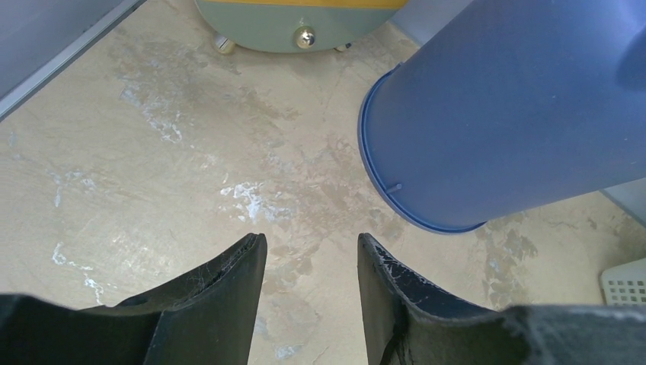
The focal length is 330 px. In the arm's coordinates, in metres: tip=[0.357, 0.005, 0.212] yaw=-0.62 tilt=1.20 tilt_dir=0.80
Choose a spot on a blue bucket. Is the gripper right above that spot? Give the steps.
Blue bucket: pixel (503, 119)
Where the gripper would land: (247, 270)
Offset right in the picture ≈ 0.161 m
Offset up in the picture ≈ 0.104 m
Picture right, in the arm's axes = (cos(yaw), sin(yaw)) = (cos(-0.62), sin(-0.62)) = (0.814, -0.581)
Picture up, in the arm's axes = (-sin(yaw), cos(yaw)) = (0.581, 0.814)
Move = offset right * picture right + offset up * picture up = 0.161 * (0.814, -0.581) + 0.104 * (0.581, 0.814) = (0.191, -0.009) m
New position = tip + move = (0.357, 0.005) + (0.191, -0.009) = (0.548, -0.004) m
Length of the move = sqrt(0.191^2 + (-0.009)^2) = 0.191 m
Lined up (within 0.02 m)? 0.191 >= 0.02, so no
